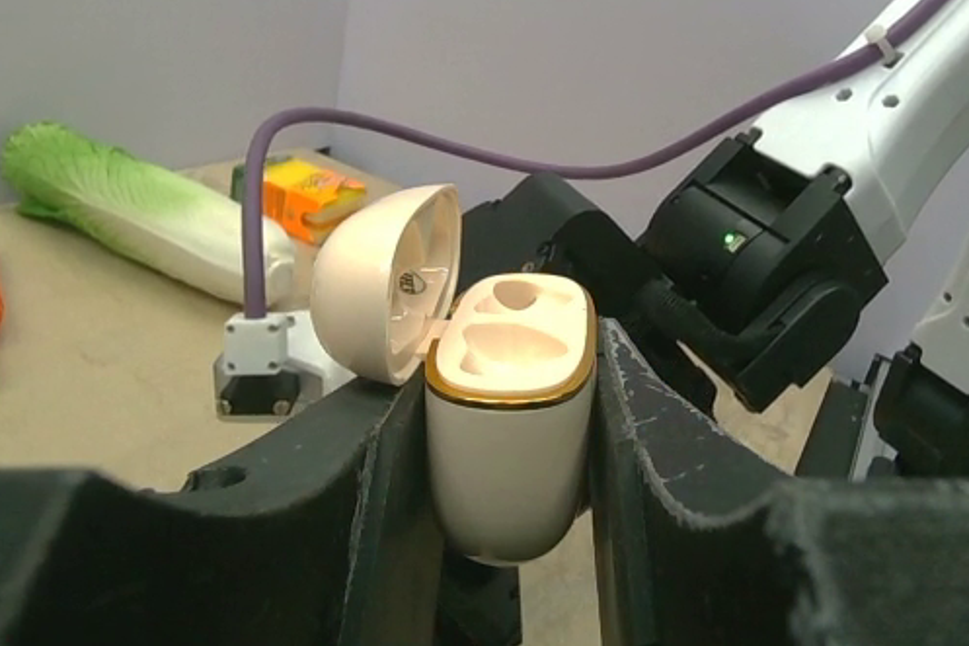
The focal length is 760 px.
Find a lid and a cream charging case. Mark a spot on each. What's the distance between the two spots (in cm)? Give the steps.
Lid: at (385, 268), depth ~ 10.0 cm
Cream charging case: at (509, 362), depth ~ 10.8 cm
Offset in the image plane ~ 2.1 cm
Depth offset = 10.8 - 10.0 = 0.8 cm
Distance = sqrt(offset in the image plane**2 + depth offset**2) = sqrt(2.1**2 + 0.8**2) = 2.2 cm
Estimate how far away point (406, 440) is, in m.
0.090
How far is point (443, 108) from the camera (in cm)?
94.3
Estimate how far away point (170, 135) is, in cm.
81.3
